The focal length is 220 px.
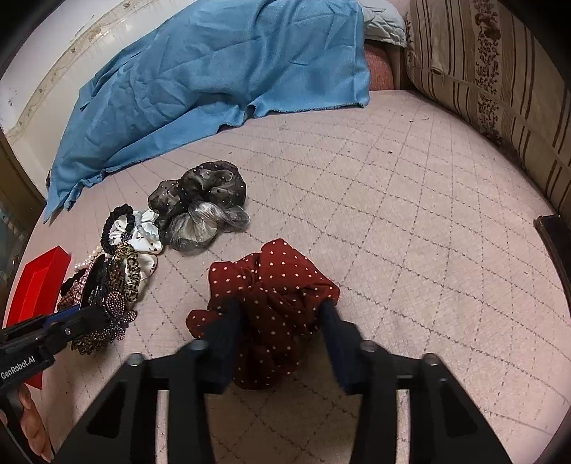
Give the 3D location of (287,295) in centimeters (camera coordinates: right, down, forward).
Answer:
(0.3, 2.6, 11.8)

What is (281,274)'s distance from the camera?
0.125 meters

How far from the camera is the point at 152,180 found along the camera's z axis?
0.299 meters

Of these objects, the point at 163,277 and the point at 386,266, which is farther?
the point at 163,277

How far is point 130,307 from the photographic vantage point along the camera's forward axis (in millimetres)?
166

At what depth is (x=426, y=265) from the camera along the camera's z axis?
5.27 inches

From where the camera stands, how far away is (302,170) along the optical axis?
8.88 inches

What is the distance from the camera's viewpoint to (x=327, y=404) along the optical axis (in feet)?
0.325

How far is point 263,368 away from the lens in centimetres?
9.9

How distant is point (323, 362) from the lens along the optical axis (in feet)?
0.378

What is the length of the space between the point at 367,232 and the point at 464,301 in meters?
0.094

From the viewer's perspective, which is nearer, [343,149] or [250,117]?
[343,149]

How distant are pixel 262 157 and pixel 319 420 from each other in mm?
272

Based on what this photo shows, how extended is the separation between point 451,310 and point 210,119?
0.477m

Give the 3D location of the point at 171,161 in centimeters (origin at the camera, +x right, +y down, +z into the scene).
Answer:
(-19.2, -14.9, 32.6)

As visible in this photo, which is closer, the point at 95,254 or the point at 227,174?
the point at 227,174

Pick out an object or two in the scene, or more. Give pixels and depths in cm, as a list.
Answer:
- red dotted scrunchie (271,285): 11.9 cm
- bed (410,221): 15.9 cm

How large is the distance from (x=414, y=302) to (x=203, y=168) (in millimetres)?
200
